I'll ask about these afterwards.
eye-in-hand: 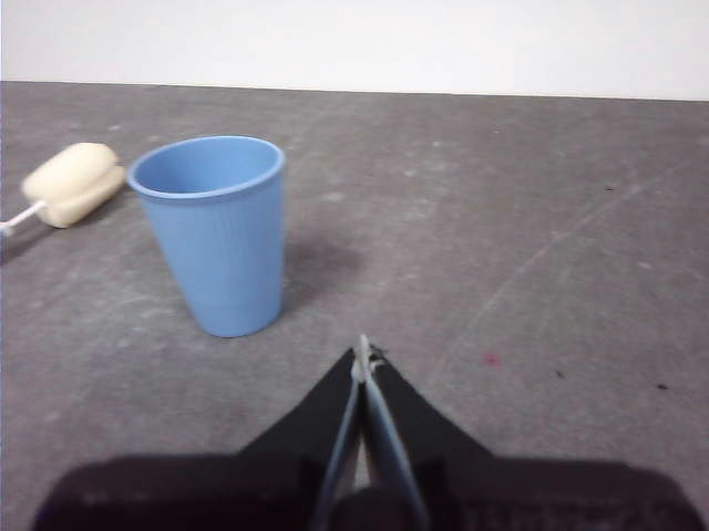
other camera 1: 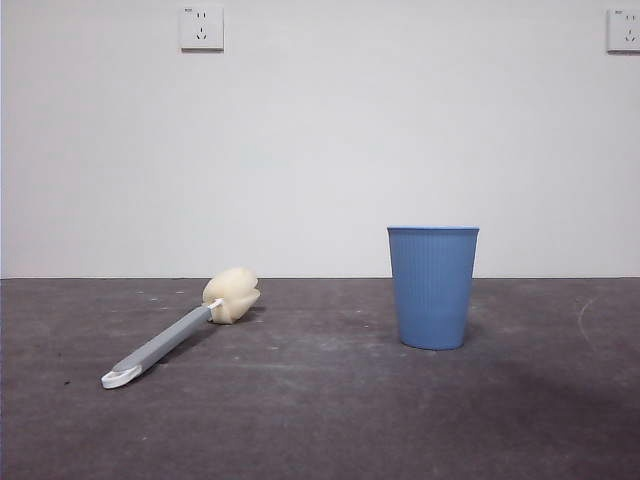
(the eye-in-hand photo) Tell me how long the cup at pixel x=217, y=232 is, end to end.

Around 11.9 centimeters

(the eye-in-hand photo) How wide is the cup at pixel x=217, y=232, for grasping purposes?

Around 7.1 centimeters

